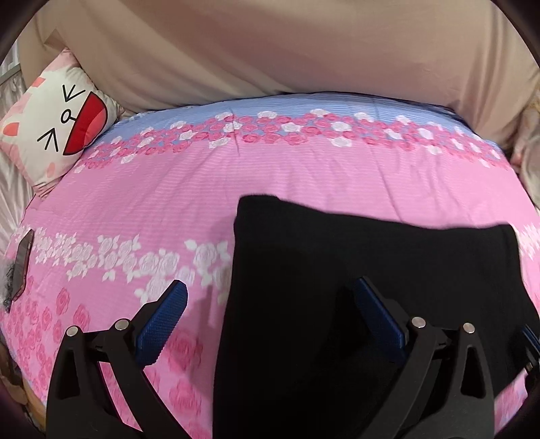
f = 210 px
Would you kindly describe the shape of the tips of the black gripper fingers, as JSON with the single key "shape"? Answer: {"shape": "rounded"}
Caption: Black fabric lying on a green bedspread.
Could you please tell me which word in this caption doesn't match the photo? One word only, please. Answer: green
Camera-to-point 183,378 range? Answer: about 11.4 cm
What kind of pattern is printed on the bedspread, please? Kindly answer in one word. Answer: floral
